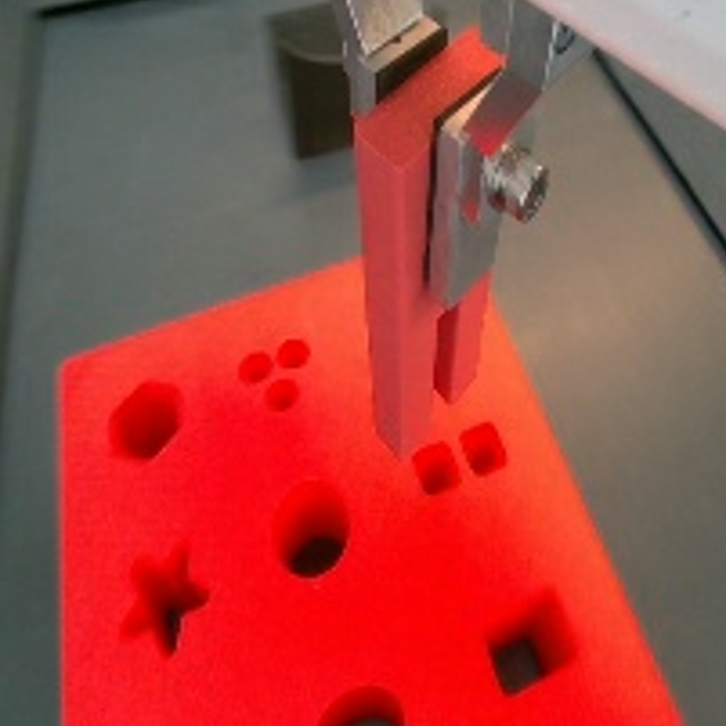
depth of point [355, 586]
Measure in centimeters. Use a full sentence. Along the camera's viewing axis, point [355, 586] is 24.6 centimeters out.
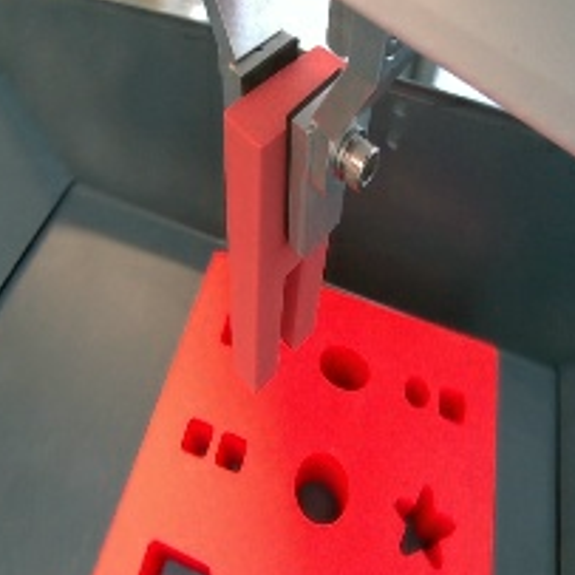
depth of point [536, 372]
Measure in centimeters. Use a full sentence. Along the camera's viewing axis, point [536, 372] is 38.9 centimeters out.
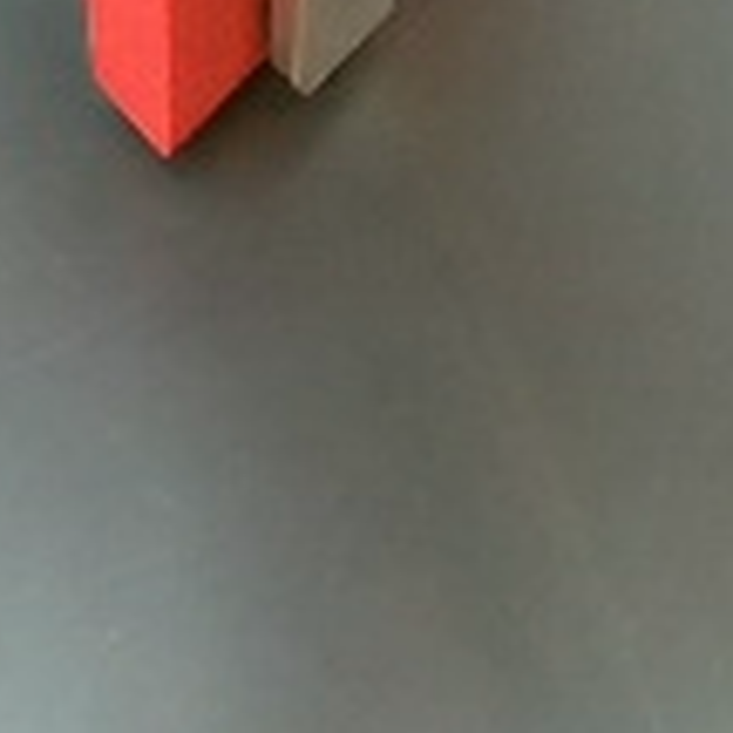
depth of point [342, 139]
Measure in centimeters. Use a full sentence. Along the camera's viewing axis, point [342, 139] is 14.6 centimeters out.
